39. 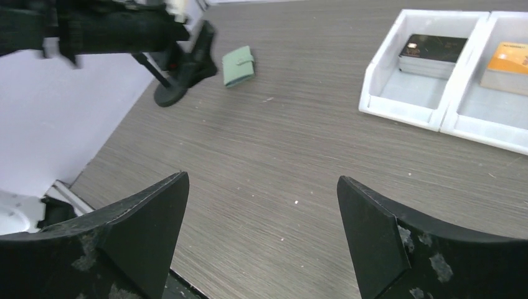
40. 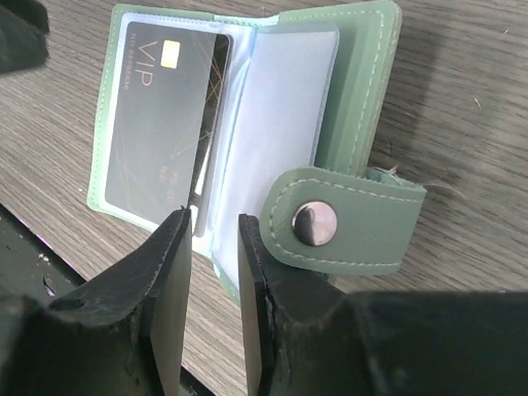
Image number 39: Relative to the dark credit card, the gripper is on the left.
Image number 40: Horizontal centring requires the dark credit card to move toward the right.
